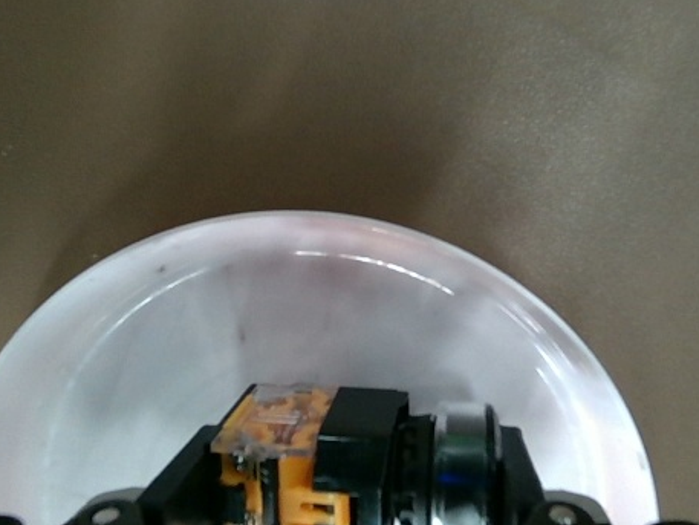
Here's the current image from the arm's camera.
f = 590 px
the orange switch near (305, 478) z distance from camera = 13 centimetres.
pixel (195, 184) range from camera = 16 centimetres.
distance from camera to pixel (676, 13) = 14 centimetres.
deeper of pixel (265, 337) and pixel (555, 505) = Pixel (265, 337).
pixel (458, 16) observed depth = 15 centimetres.
pixel (412, 78) observed depth = 15 centimetres.
depth to pixel (569, 309) = 16 centimetres.
Distance (pixel (412, 78), the orange switch near (305, 478)) = 10 centimetres.
